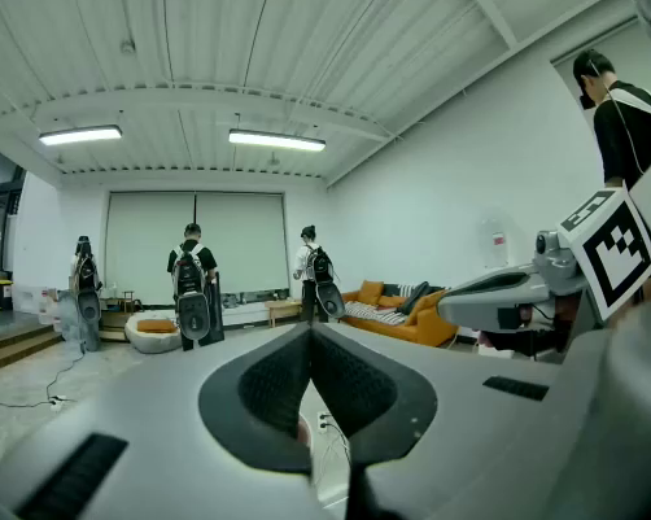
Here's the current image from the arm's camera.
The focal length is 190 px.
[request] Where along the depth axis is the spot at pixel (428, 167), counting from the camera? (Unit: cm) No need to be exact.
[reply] Looks like 233cm.
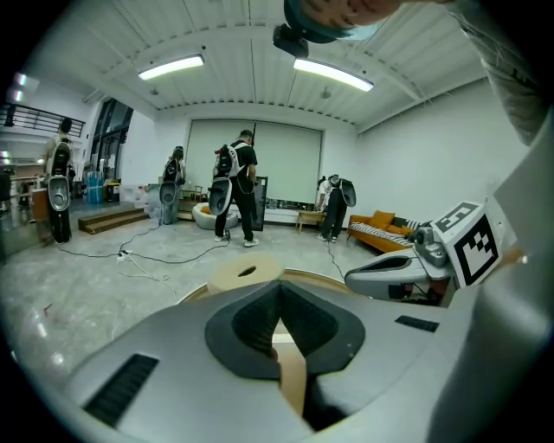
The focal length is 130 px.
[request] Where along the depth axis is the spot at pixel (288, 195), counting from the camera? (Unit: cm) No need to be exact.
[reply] Looks like 349cm.
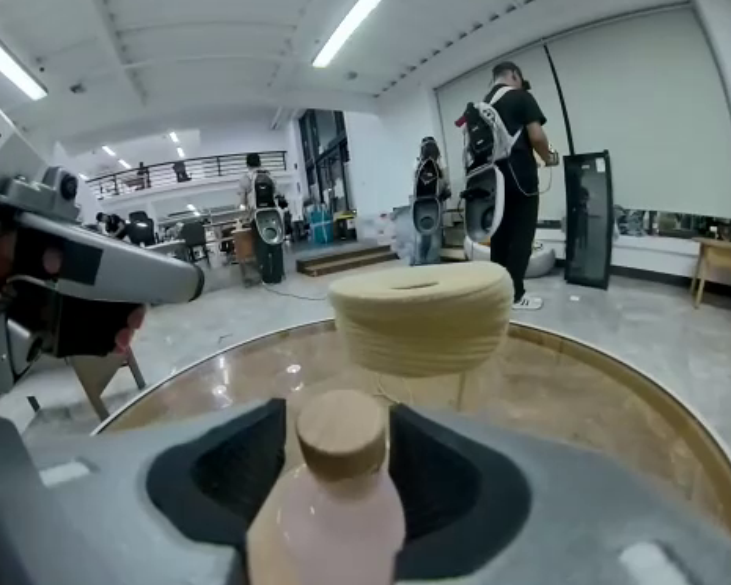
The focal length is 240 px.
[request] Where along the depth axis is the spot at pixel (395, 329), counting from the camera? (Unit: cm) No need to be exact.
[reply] Looks like 24cm.
